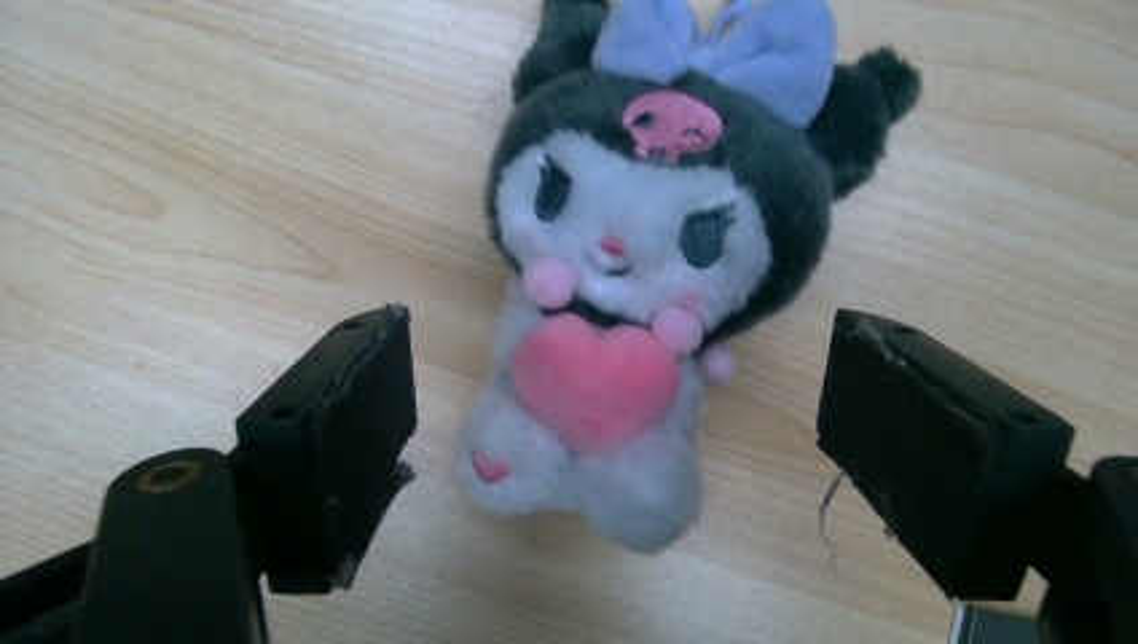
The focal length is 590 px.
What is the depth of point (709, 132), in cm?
11.0
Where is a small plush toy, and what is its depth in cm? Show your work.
Position in the image: (618, 307)
Endpoints: (491, 168), (771, 316)
Span in pixels = sqrt((771 - 491)^2 + (316 - 168)^2) = 317 px
Real span ≈ 6.4 cm
Distance = focal length * real span / span in pixels = 590 * 6.4 / 317 = 11.9 cm
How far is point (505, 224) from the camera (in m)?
0.121
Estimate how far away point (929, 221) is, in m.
0.163
